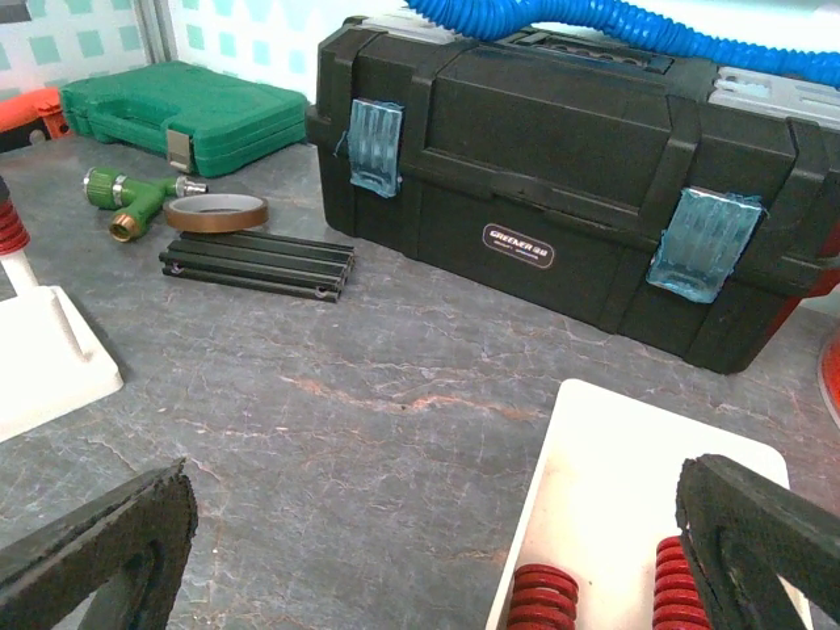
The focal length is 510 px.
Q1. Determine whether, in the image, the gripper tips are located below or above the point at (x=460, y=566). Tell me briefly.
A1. In the image, the gripper tips are above the point at (x=460, y=566).

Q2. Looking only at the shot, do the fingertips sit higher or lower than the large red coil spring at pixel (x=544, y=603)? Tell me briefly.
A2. The fingertips are higher in the shot.

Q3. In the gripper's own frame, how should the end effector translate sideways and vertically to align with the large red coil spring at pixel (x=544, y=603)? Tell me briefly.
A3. You'd move 5.3 cm right and 13.9 cm down.

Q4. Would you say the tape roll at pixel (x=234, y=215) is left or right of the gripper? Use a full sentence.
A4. For alignment with the tape roll at pixel (x=234, y=215), the direction of travel is left.

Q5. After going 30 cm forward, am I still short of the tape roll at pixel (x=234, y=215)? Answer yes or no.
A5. Yes

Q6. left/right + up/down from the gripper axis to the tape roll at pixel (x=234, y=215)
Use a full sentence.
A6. It's 16.8 cm left and 5.3 cm down in the gripper's frame.

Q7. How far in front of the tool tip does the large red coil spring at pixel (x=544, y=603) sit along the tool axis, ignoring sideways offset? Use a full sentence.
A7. The forward distance from the fingertips along the gripper's axis to the large red coil spring at pixel (x=544, y=603) is 7.0 cm.

